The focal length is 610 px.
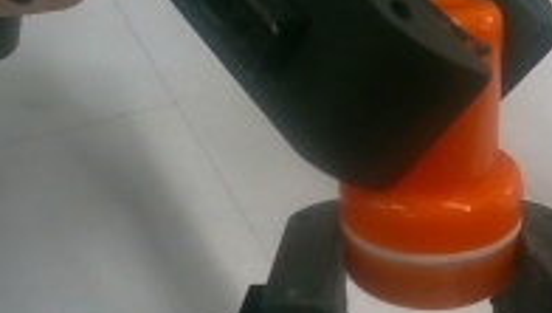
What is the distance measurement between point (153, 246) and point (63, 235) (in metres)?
0.028

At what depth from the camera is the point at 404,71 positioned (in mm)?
71

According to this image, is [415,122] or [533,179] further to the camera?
[533,179]

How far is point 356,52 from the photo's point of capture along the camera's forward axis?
0.074 m

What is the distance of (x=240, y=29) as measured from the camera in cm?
9.4

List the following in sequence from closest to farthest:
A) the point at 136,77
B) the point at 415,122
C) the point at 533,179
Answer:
1. the point at 415,122
2. the point at 533,179
3. the point at 136,77

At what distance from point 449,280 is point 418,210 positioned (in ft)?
0.035

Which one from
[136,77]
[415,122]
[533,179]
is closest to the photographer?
[415,122]

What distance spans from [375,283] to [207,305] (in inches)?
3.91

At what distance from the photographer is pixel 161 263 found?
0.184 meters

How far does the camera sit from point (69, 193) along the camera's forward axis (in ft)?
0.687

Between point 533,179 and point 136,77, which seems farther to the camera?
point 136,77

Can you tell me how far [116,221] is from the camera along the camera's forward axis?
198mm

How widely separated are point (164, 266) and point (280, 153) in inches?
2.38

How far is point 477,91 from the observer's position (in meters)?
0.074

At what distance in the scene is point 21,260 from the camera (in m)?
0.189

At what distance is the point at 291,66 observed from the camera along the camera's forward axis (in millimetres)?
90

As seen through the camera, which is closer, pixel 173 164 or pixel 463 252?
pixel 463 252

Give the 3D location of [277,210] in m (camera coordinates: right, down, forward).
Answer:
(0.001, 0.017, 0.199)

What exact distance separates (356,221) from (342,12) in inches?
1.05

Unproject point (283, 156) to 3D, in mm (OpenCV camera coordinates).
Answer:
(3, 0, 219)

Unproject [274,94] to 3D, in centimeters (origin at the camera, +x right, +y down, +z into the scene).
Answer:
(0.0, -0.8, 8.5)

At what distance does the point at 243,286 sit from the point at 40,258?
0.199ft
